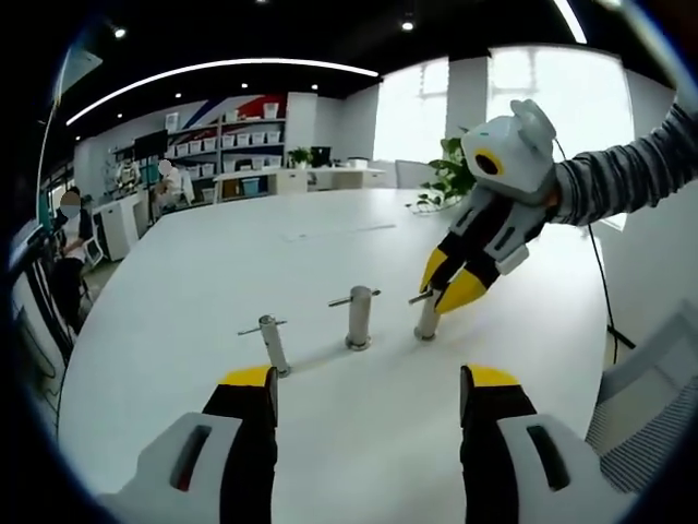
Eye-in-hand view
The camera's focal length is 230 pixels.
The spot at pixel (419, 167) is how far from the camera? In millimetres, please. 1681 mm
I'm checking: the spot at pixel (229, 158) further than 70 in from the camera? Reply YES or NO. YES
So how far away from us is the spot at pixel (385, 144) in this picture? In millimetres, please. 3908 mm
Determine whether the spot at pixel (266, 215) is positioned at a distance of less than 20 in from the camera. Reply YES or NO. NO
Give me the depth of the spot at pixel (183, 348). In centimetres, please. 18.5 cm
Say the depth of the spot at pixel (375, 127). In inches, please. 158.6 in
